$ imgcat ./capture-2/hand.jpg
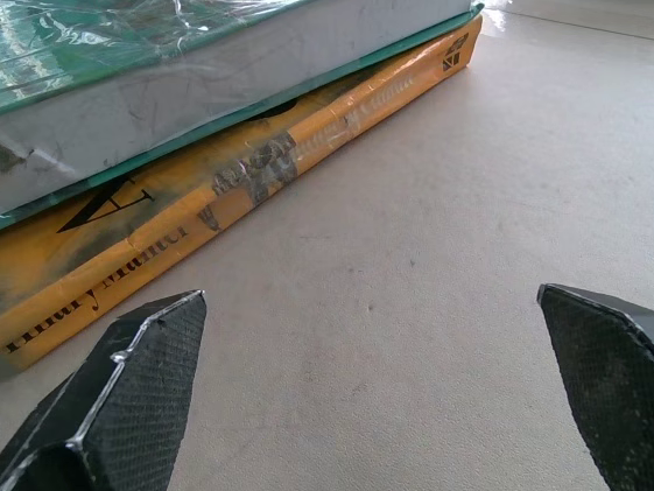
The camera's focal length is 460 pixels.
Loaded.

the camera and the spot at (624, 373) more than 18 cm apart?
No.
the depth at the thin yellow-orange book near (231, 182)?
18.7 cm.
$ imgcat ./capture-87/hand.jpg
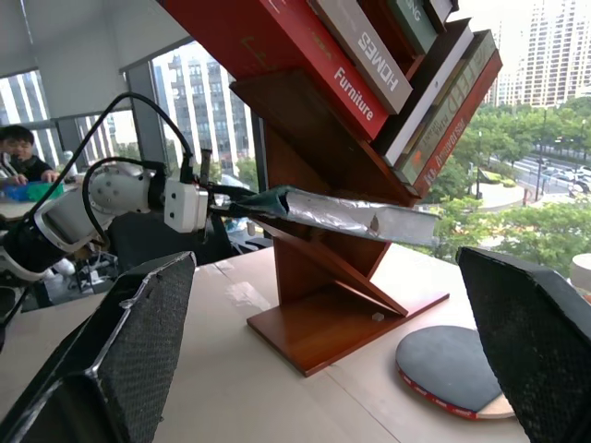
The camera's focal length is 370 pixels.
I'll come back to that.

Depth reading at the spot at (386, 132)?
37.7 cm.
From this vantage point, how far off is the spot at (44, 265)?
42.8 cm.
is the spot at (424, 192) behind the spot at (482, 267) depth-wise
Yes.
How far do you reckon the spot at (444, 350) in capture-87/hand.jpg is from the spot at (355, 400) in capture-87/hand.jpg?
13.2 cm.
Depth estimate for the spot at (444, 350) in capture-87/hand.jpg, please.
44.1 cm.
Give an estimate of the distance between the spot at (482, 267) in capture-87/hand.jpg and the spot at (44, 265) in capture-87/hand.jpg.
48.2 cm.
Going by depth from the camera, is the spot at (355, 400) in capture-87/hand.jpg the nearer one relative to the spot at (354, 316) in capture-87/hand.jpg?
Yes.
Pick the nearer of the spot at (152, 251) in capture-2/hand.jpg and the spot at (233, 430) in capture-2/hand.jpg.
The spot at (233, 430) in capture-2/hand.jpg.
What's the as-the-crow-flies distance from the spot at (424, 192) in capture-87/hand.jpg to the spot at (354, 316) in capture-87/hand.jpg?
23.4 cm.
